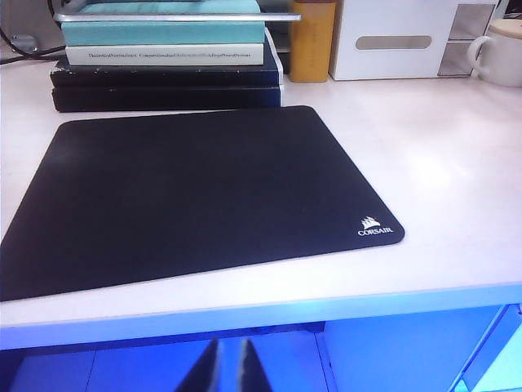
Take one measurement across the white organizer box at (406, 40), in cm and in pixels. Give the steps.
Actual span ≈ 21.6 cm
Edge pixels: (333, 40), (471, 40)
Span in pixels = 471 - 333 = 138 px
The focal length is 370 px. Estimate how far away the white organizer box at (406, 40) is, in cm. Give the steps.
Distance = focal length × actual span / span in pixels = 370 × 21.6 / 138 = 57.9 cm
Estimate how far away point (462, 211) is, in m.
0.333
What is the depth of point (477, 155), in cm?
41.2
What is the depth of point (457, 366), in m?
0.394
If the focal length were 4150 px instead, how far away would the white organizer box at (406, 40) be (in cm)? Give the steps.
Distance = focal length × actual span / span in pixels = 4150 × 21.6 / 138 = 649.6 cm
